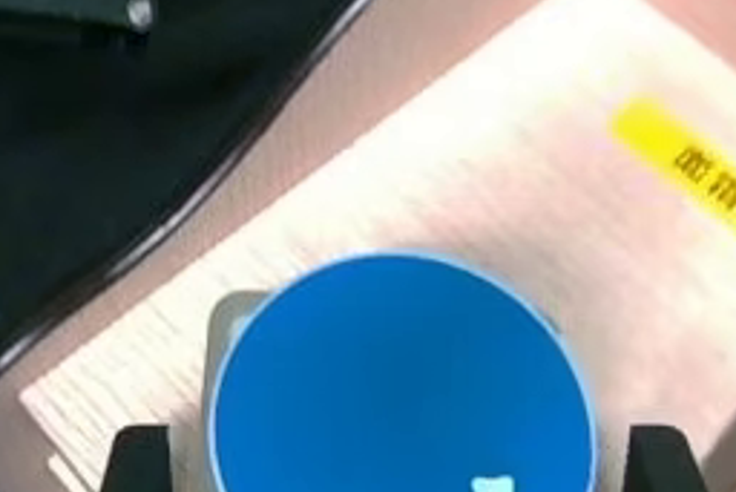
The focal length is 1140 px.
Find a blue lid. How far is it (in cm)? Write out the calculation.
Position in the image: (401, 447)
Edge pixels: (211, 441), (593, 441)
Apparent size = 593 - 211 = 382 px
Physical size ≈ 5.3 cm
Distance from the camera = focal length · physical size / apparent size = 1140 · 5.3 / 382 = 15.8 cm
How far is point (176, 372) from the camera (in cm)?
21.8
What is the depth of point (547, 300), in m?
0.23
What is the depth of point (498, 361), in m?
0.16
